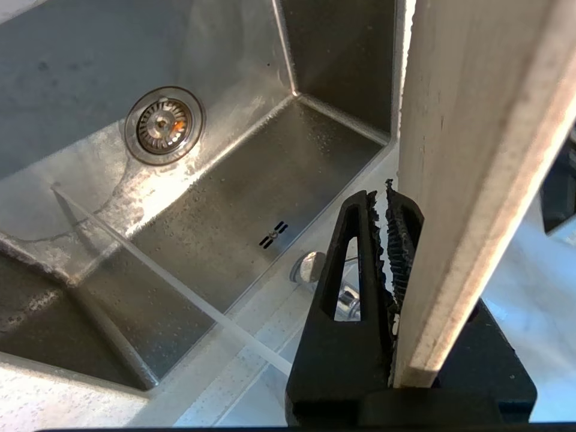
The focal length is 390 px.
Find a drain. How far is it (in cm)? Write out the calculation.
Position in the image: (165, 119)
Edges: (131, 152), (195, 99)
Span in pixels = sqrt((195 - 131)^2 + (152 - 99)^2) = 83 px
Physical span: about 11.6 cm
Distance from the camera = focal length * physical span / span in pixels = 390 * 11.6 / 83 = 54.5 cm
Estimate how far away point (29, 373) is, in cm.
29.6
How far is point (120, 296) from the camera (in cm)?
53.0
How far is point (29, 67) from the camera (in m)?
0.381
